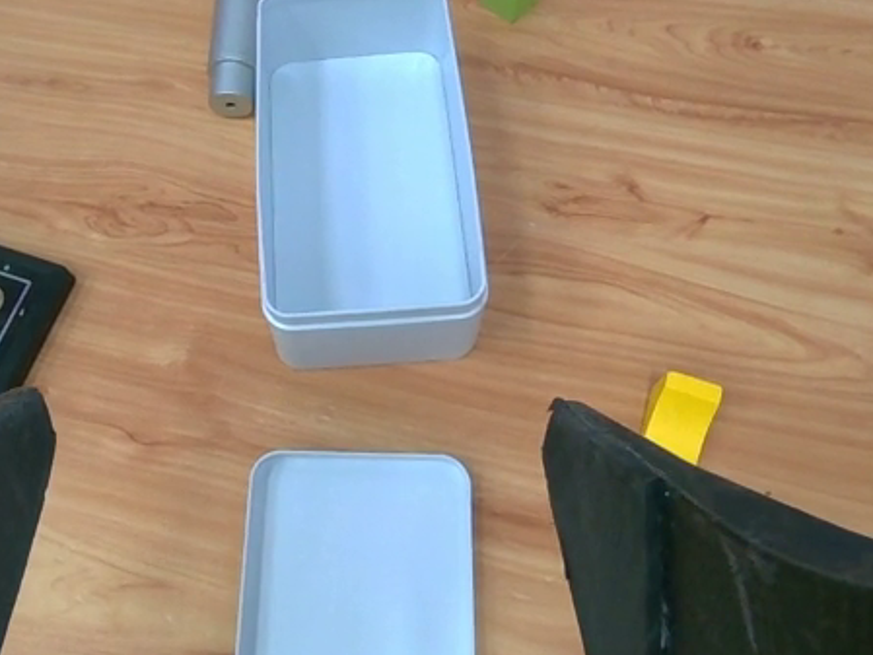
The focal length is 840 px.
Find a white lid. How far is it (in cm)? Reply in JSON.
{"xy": [358, 617], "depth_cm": 36.4}
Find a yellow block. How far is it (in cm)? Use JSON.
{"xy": [681, 414], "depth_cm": 37.2}
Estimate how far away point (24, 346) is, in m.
0.41
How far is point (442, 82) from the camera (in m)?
0.47
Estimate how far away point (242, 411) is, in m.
0.41
